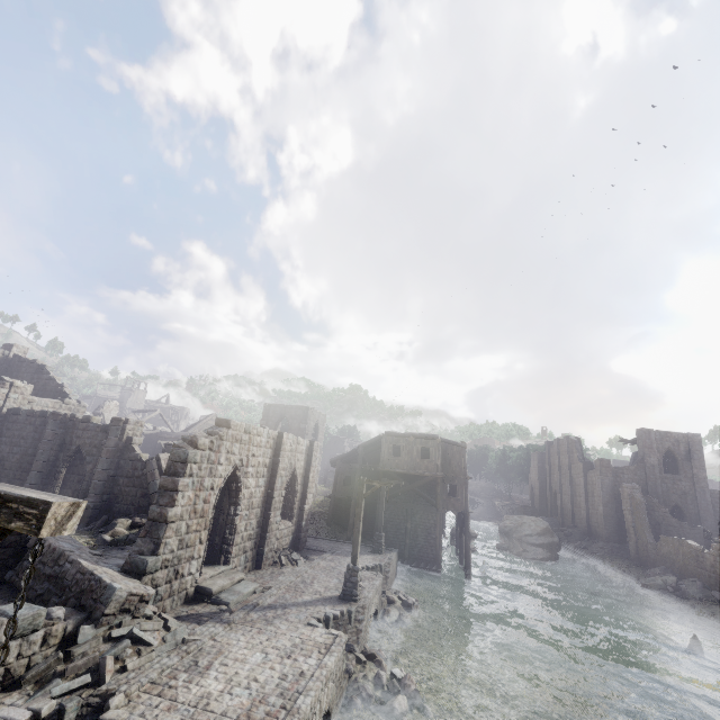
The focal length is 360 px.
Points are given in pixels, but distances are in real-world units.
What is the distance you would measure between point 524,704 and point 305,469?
598 inches

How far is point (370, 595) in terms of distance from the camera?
1531 cm

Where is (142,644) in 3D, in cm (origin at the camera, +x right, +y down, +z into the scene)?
(-554, 722, 916)

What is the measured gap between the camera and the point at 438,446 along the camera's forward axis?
1154 inches

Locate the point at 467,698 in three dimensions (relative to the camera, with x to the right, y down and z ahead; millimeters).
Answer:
(3689, 11606, 12359)

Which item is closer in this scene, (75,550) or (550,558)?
(75,550)

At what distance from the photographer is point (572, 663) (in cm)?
1631

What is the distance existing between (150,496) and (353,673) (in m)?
14.0

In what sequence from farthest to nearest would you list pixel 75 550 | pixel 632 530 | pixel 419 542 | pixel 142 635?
pixel 632 530 > pixel 419 542 > pixel 75 550 > pixel 142 635

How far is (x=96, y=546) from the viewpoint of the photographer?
52.9 ft

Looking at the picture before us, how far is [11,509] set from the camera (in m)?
2.13

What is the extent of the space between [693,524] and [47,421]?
2355 inches

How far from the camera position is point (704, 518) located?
3866 centimetres

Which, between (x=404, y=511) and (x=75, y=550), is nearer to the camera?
(x=75, y=550)

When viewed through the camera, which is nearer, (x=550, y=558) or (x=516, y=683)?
(x=516, y=683)

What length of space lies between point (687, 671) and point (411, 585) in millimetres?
13766

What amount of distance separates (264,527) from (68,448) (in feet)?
46.4

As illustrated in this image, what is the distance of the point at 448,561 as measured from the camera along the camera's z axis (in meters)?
32.2

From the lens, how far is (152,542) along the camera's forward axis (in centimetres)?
1147

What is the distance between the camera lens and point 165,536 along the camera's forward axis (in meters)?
11.6

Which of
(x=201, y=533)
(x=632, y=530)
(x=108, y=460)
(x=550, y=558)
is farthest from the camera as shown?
(x=550, y=558)

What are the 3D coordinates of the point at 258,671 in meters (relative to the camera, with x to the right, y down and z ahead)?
(-2.58, 7.87, 9.11)

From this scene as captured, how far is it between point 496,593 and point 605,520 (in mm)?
23374
